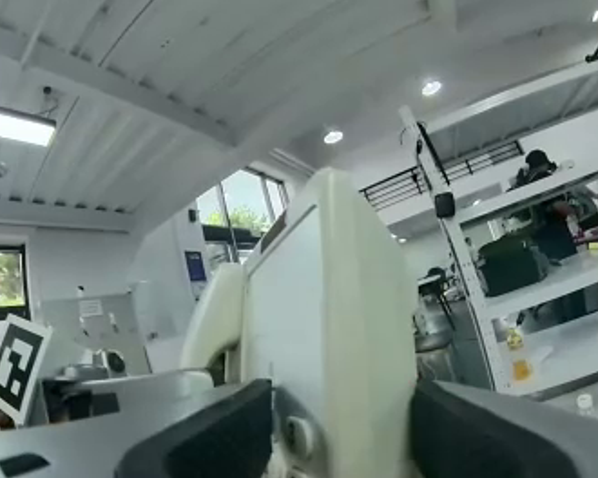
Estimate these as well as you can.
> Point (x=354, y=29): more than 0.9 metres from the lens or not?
Yes.
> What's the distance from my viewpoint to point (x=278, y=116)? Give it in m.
2.13 metres from the camera.
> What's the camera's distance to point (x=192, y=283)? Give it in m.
Point (x=192, y=283) sits about 3.81 metres away.
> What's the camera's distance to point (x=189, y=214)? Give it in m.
Its depth is about 4.28 metres.
